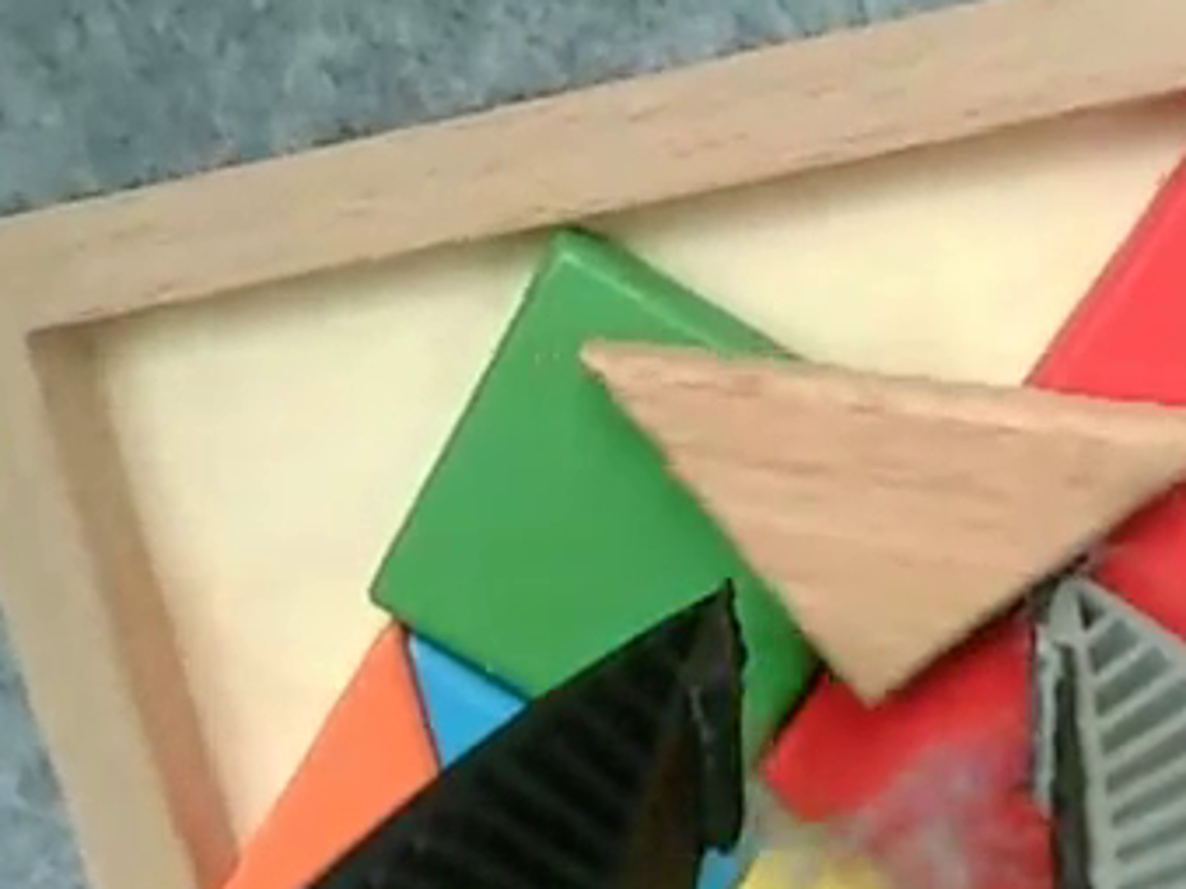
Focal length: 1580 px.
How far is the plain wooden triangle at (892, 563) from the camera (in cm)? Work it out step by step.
Real size ~ 2.5 cm
Endpoints: (877, 703), (913, 379)
Size in pixels = sqrt((913 - 877)**2 + (703 - 379)**2) = 326 px
Depth = focal length * real size / size in pixels = 1580 * 2.5 / 326 = 12.1 cm
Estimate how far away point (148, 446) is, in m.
0.138
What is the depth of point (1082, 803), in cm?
9.9
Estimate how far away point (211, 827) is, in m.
0.142
